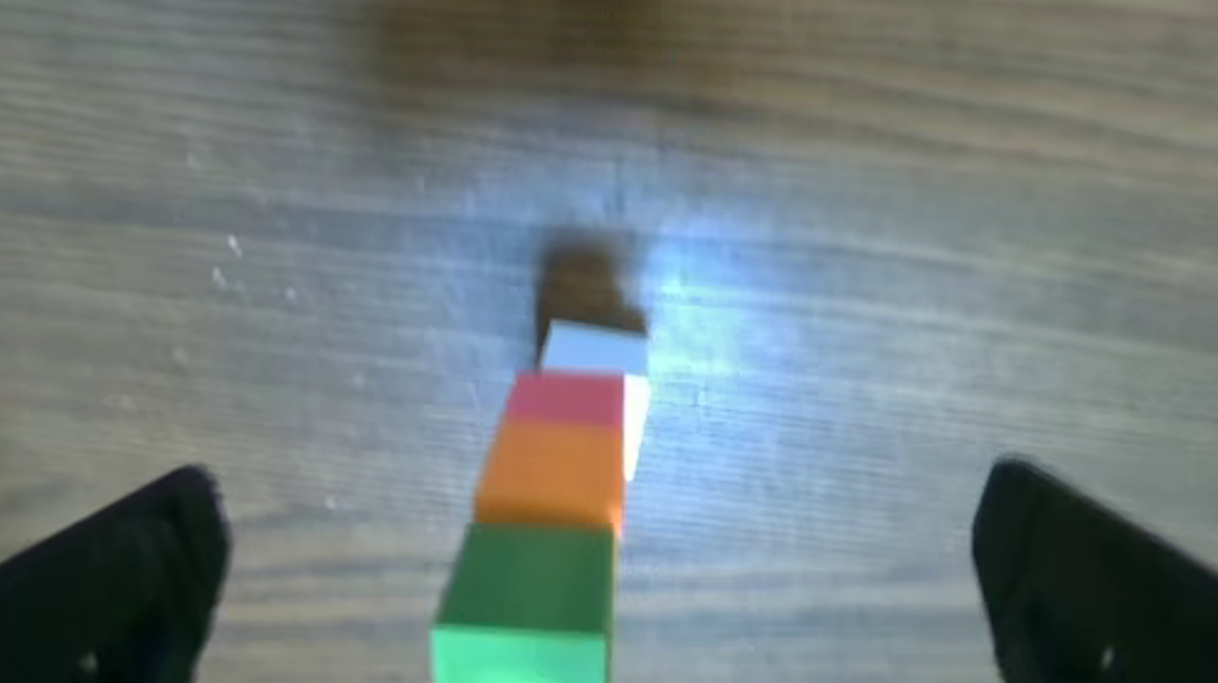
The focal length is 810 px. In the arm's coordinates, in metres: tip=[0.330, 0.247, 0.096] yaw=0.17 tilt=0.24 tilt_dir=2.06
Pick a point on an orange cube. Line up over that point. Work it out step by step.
Orange cube: at (551, 482)
Where the gripper would land: (618, 268)
Error right in the picture ≈ -0.008 m
Error up in the picture ≈ -0.021 m
Picture right, in the arm's axes = (cos(yaw), sin(yaw)) = (cos(0.17), sin(0.17)) = (0.986, 0.169)
Picture up, in the arm's axes = (-sin(yaw), cos(yaw)) = (-0.169, 0.986)
Move = error right × picture right + error up × picture up = -0.008 × (0.986, 0.169) + (-0.021) × (-0.169, 0.986) = (-0.004, -0.022) m
New position = tip + move = (0.330, 0.247) + (-0.004, -0.022) = (0.326, 0.225) m
Length of the move = √((-0.004)² + (-0.022)²) = 0.022 m
Lined up before moving (within 0.02 m)? 0.022 ≥ 0.02, so no
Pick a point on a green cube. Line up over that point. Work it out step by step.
Green cube: at (523, 625)
Where the gripper would land: (618, 268)
Error right in the picture ≈ -0.009 m
Error up in the picture ≈ -0.028 m
Picture right, in the arm's axes = (cos(yaw), sin(yaw)) = (cos(0.17), sin(0.17)) = (0.986, 0.169)
Picture up, in the arm's axes = (-sin(yaw), cos(yaw)) = (-0.169, 0.986)
Move = error right × picture right + error up × picture up = -0.009 × (0.986, 0.169) + (-0.028) × (-0.169, 0.986) = (-0.004, -0.029) m
New position = tip + move = (0.330, 0.247) + (-0.004, -0.029) = (0.326, 0.218) m
Length of the move = √((-0.004)² + (-0.029)²) = 0.029 m
Lined up before moving (within 0.02 m)? 0.029 ≥ 0.02, so no
